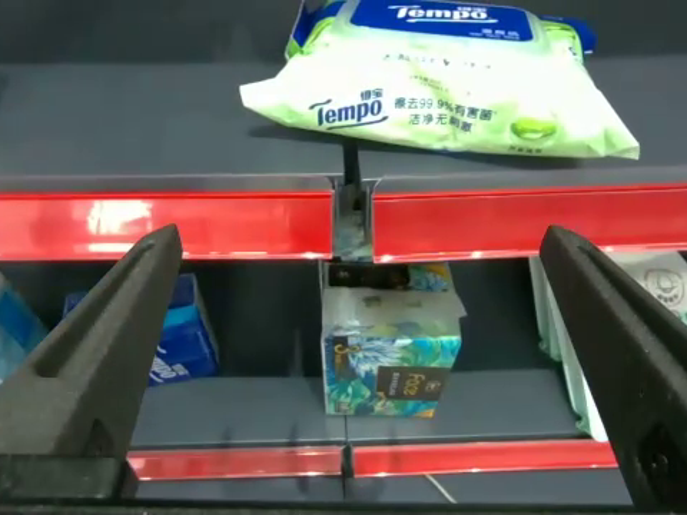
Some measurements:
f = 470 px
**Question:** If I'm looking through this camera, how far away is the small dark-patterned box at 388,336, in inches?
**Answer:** 18.0 in.

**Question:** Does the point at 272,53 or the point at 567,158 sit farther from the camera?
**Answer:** The point at 272,53.

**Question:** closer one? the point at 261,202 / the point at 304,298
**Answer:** The point at 261,202.

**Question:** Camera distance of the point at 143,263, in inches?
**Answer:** 4.0 in.

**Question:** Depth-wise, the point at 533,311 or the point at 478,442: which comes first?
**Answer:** The point at 478,442.

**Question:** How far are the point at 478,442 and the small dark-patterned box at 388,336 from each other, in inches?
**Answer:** 9.8 in.

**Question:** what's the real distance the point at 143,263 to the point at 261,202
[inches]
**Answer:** 6.3 in.

